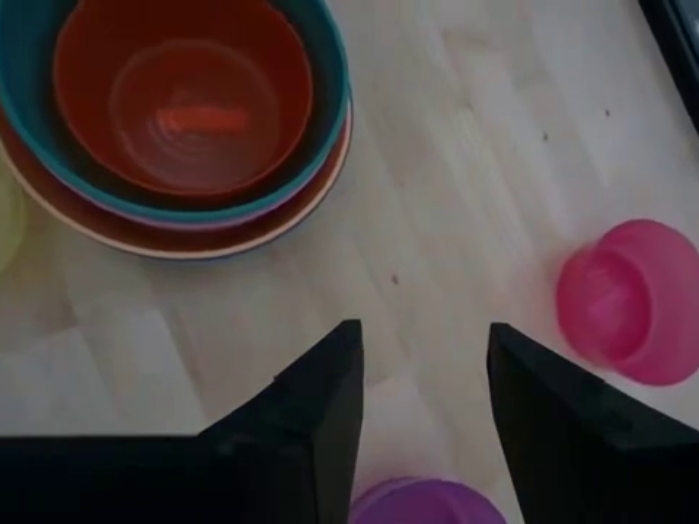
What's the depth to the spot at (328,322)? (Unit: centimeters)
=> 31.6 centimeters
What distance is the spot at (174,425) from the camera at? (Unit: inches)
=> 11.3 inches
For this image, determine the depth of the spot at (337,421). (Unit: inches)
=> 2.9 inches
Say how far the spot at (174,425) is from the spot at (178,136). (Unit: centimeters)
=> 16.8 centimeters
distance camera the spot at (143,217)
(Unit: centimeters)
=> 20.8 centimeters
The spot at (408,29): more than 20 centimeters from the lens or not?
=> yes
